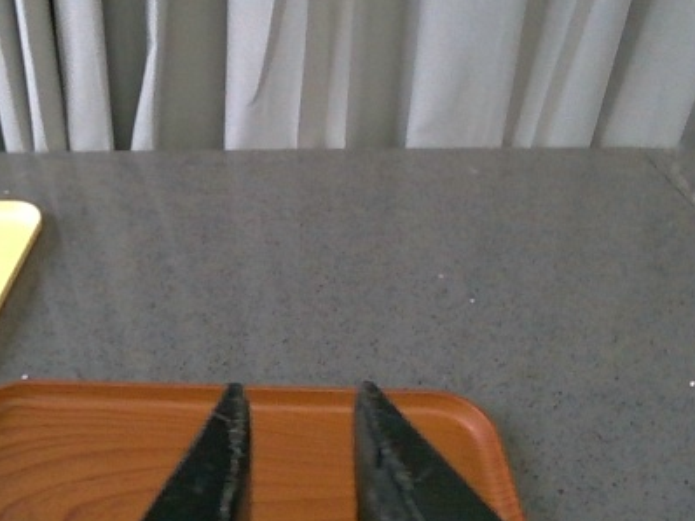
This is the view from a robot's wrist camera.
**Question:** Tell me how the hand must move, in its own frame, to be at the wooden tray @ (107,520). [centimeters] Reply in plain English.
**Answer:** 7.8 centimeters left, 22.7 centimeters down and 15.9 centimeters forward in the hand's frame.

